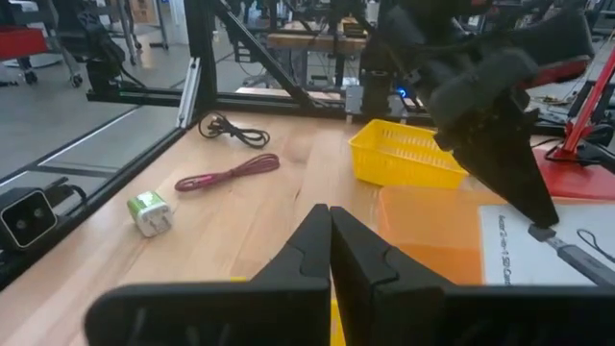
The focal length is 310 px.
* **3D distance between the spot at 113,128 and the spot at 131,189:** 267 centimeters
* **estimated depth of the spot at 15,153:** 218 centimeters
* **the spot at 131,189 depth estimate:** 40 centimeters
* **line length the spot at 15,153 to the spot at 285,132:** 256 centimeters
